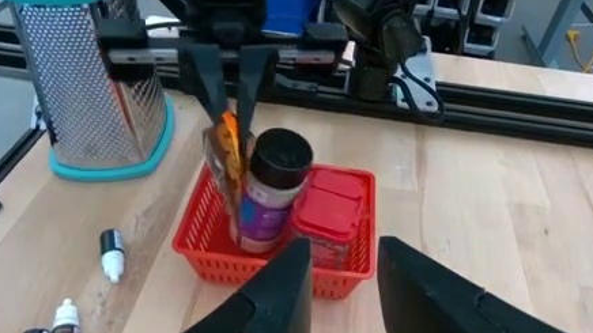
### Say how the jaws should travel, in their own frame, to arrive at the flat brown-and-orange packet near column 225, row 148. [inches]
2.4 in left, then 1.1 in down, then 7.4 in forward.

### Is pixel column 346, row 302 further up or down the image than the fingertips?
Down.

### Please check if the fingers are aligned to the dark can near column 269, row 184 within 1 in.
No.

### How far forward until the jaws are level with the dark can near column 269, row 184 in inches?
About 8.0 in.

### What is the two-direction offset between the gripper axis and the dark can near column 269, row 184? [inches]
1.3 in left, then 2.4 in down.

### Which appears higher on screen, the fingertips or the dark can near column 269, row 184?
The dark can near column 269, row 184.

